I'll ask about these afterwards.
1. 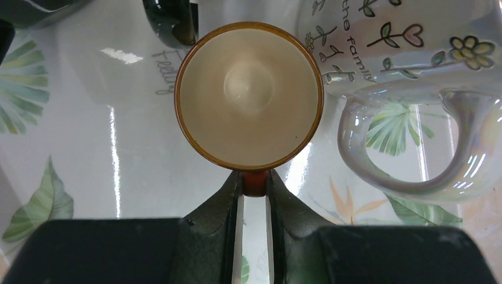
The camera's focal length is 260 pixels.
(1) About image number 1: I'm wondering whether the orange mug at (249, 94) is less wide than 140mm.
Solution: Yes
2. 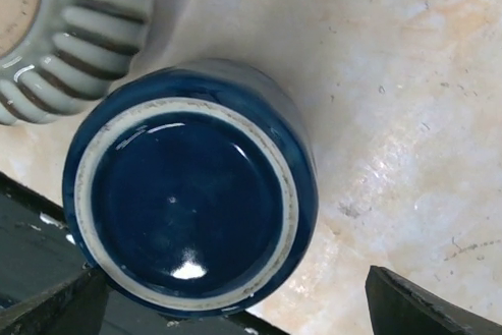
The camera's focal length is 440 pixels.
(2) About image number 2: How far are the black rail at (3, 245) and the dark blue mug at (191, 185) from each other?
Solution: About 155mm apart.
